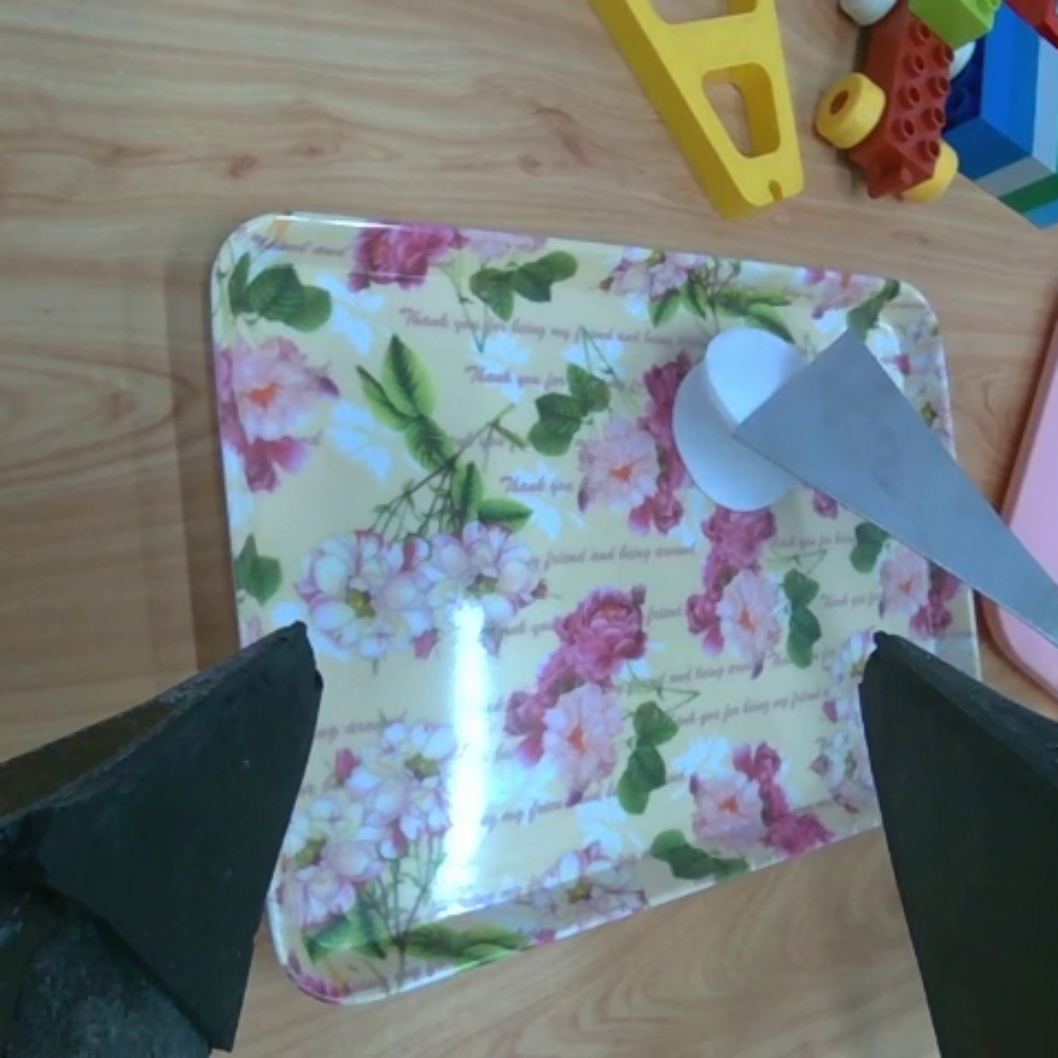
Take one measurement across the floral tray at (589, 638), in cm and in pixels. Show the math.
Physical size: about 21.5 cm
Opposite edges: (568, 241), (634, 910)
Apparent size = sqrt((634 - 568)^2 + (910 - 241)^2) = 672 px
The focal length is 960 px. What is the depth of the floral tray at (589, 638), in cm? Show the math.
Depth = focal length * physical size / apparent size = 960 * 21.5 / 672 = 30.7 cm
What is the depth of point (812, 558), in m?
0.37
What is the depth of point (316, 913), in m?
0.26
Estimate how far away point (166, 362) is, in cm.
25.2
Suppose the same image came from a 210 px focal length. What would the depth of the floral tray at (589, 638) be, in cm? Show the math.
Depth = focal length * physical size / apparent size = 210 * 21.5 / 672 = 6.7 cm
